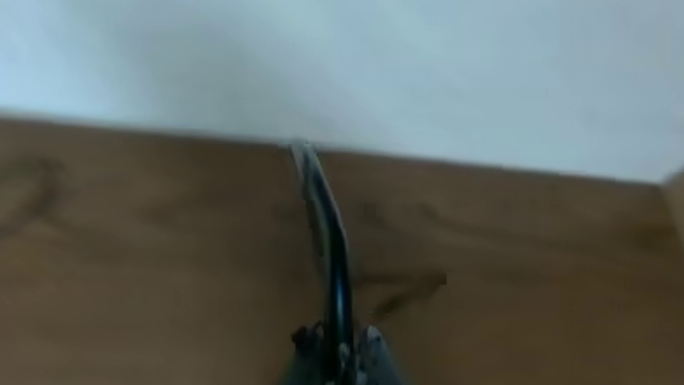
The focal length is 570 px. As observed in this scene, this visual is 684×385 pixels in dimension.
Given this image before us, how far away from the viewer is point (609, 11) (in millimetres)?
526

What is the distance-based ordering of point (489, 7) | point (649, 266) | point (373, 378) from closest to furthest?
point (373, 378) < point (489, 7) < point (649, 266)

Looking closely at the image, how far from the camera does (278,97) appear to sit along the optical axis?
1.926 ft

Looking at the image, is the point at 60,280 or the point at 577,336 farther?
the point at 577,336

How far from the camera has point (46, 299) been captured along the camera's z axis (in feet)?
1.636

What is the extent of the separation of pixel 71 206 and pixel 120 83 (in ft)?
0.421

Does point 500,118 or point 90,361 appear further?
point 500,118

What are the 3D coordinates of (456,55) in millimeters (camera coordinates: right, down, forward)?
(112, -134, 557)

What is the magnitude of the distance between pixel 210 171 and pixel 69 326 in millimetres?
206

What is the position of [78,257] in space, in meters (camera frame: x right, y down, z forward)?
(-0.245, 0.060, 0.525)

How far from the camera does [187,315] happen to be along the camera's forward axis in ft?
1.740

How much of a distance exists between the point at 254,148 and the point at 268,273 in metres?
0.149

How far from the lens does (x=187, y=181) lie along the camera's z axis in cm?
59.7

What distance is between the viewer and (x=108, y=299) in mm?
515

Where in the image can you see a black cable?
(326,239)

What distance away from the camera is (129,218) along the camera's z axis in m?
0.558

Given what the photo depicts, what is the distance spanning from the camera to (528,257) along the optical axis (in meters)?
0.690

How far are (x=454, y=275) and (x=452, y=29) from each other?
27.2 centimetres
